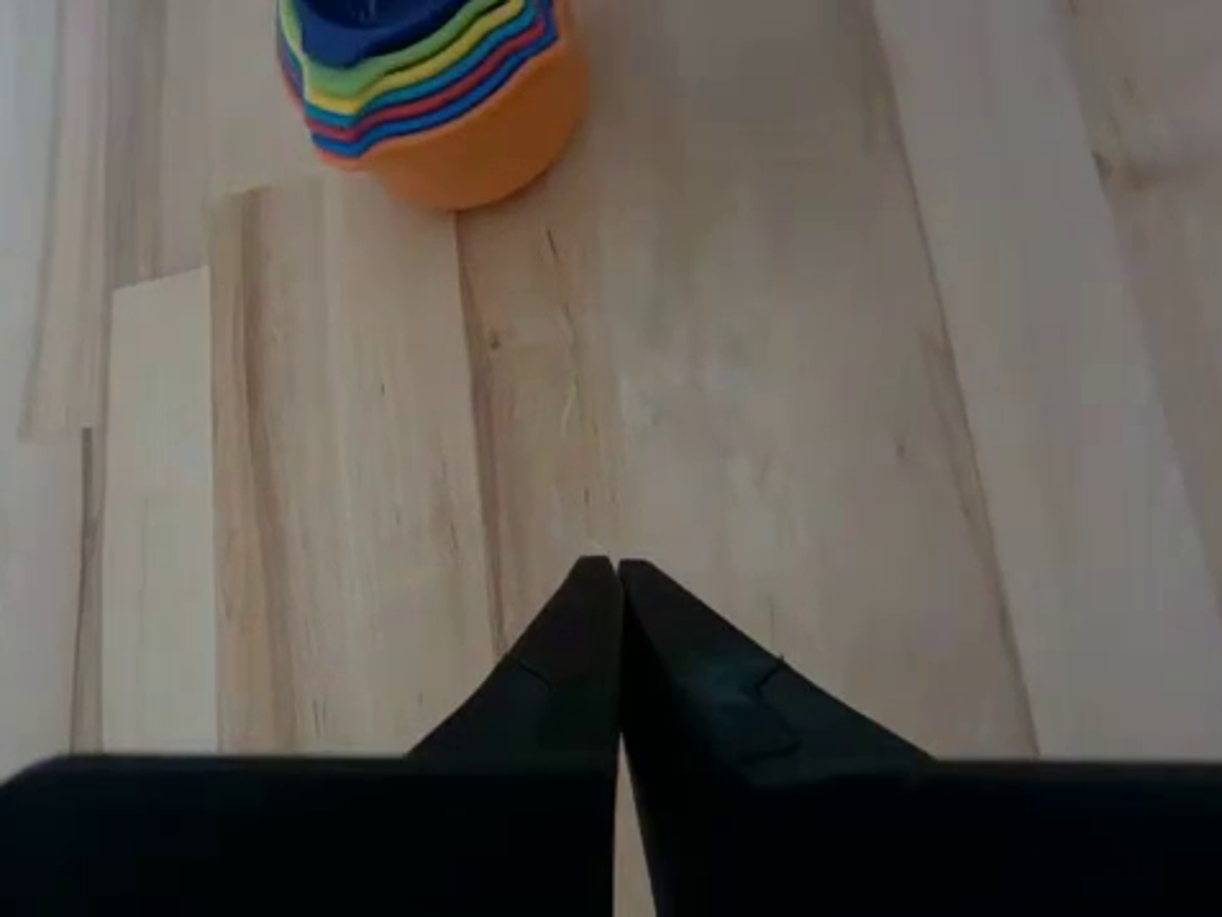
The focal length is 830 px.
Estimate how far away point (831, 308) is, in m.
0.237
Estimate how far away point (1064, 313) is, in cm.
22.1
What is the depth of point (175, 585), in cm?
27.2
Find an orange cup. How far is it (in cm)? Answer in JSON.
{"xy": [454, 165], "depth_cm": 22.5}
